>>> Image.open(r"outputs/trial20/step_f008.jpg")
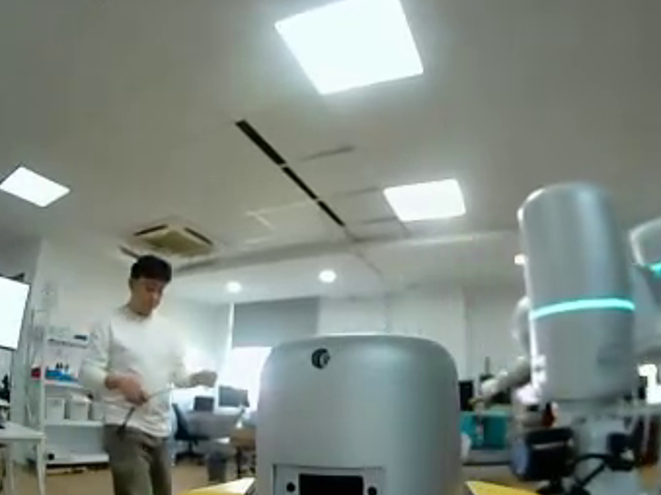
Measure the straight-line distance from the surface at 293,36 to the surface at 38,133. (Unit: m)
2.03 m
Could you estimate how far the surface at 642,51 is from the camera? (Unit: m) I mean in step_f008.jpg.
1.60 m
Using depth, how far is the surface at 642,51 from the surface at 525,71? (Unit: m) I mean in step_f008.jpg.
0.72 m
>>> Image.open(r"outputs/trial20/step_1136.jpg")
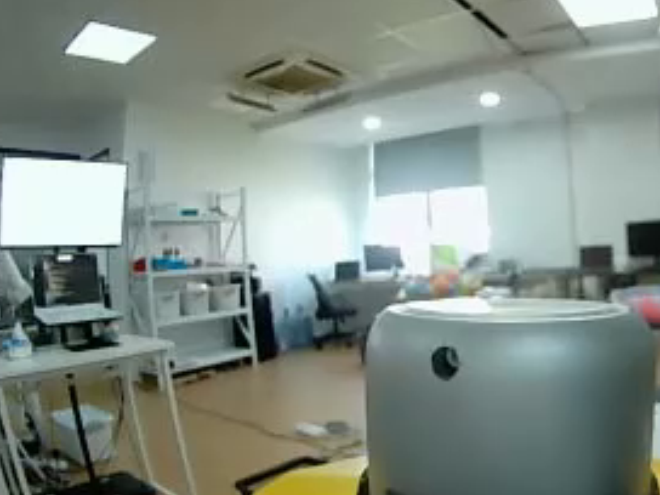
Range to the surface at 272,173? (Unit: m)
6.01 m
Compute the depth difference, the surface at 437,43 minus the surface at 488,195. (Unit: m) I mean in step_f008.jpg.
-1.44 m
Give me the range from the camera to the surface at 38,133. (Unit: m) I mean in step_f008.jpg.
2.40 m
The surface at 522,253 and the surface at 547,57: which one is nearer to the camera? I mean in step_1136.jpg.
The surface at 547,57
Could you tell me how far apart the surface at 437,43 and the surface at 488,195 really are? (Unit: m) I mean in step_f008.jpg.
1.76 m
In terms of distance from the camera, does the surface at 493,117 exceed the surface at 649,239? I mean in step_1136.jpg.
Yes
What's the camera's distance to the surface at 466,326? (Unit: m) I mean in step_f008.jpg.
5.07 m
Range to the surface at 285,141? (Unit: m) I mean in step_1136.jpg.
6.14 m
